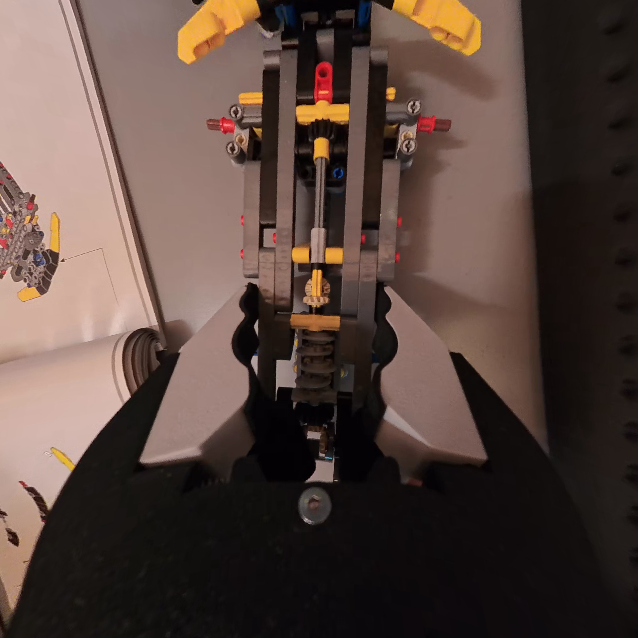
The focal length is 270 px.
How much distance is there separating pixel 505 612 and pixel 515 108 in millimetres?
212

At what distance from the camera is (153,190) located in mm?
182

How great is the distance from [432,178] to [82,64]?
24.4cm

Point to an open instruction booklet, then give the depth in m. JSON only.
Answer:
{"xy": [69, 207], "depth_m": 0.188}

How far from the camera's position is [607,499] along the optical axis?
0.136m

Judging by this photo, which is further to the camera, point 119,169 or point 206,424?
point 119,169

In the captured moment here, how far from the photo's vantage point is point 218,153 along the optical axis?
0.574ft

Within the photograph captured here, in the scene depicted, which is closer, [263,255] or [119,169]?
[263,255]

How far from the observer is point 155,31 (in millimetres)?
175

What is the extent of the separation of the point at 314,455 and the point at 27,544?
26.1 centimetres

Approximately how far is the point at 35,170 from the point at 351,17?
0.229m

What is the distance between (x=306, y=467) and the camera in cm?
11.6

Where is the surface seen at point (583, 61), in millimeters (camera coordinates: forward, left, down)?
(129, -127, -124)

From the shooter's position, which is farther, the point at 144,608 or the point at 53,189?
the point at 53,189

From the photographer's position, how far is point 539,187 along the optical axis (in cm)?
14.5

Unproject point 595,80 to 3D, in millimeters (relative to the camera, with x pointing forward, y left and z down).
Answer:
(128, -132, -114)

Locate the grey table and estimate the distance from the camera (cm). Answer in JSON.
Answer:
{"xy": [465, 207], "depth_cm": 15.7}

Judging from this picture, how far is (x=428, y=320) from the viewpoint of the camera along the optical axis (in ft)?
0.536

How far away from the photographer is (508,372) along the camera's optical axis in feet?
0.522
